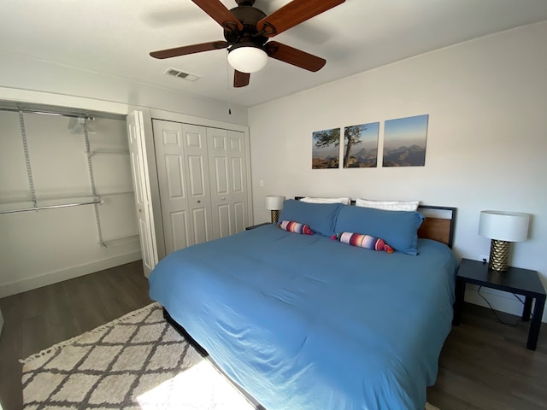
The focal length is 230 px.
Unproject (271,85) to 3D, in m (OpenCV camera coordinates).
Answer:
(-0.03, -1.57, 2.97)

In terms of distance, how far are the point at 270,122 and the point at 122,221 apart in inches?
113

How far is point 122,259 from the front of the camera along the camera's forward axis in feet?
11.8

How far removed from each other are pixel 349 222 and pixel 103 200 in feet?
11.6

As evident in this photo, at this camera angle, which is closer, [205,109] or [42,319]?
[42,319]

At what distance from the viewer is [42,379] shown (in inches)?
61.5

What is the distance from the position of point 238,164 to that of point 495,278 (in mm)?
3534

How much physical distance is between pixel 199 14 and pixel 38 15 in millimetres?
1122

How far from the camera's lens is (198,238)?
3600mm

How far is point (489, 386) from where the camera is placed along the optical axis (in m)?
1.44

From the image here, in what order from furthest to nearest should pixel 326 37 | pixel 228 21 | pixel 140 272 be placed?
pixel 140 272
pixel 326 37
pixel 228 21

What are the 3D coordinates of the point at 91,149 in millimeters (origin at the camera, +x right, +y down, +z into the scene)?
(-2615, -794, 3250)

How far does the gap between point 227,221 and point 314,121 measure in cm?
216

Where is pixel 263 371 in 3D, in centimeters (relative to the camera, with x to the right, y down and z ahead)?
(-5, 83, 112)

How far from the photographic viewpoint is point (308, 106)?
3.22 m

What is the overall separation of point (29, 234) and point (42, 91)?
1.80 metres

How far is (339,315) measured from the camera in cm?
116

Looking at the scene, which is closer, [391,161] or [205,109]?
[391,161]

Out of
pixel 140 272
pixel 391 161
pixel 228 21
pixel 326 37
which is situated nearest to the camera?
pixel 228 21

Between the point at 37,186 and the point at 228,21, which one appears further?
the point at 37,186

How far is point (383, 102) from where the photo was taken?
2592 millimetres

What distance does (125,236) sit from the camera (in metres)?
3.61

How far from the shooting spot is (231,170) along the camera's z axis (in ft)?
12.9
